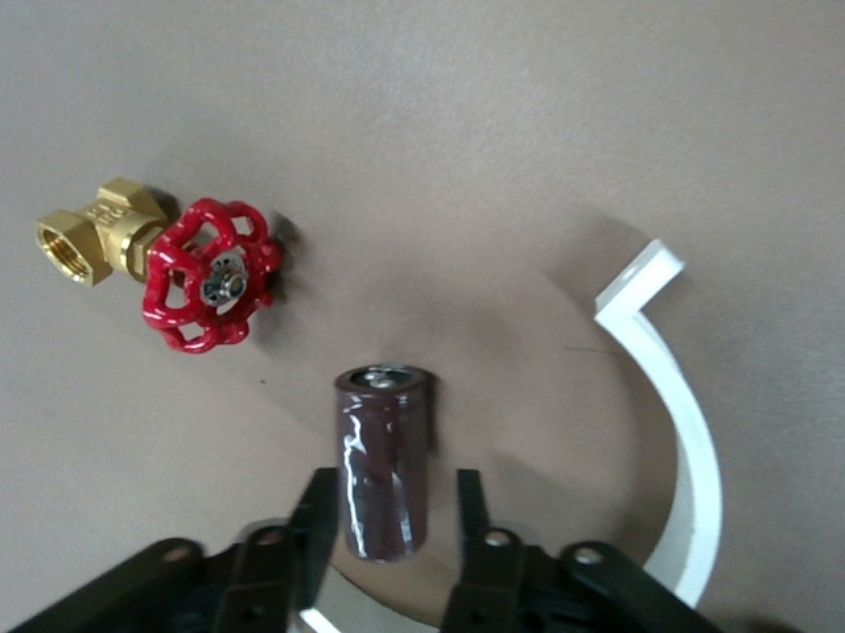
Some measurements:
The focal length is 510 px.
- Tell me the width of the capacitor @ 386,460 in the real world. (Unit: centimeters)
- Around 3.0 centimeters.
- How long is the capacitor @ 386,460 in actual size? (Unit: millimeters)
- Around 65 millimeters.
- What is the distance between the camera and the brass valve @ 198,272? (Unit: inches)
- Around 5.8 inches.
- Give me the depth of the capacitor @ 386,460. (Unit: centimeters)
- Around 16.1 centimeters.
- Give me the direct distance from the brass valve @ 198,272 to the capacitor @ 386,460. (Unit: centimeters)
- Around 8.0 centimeters.
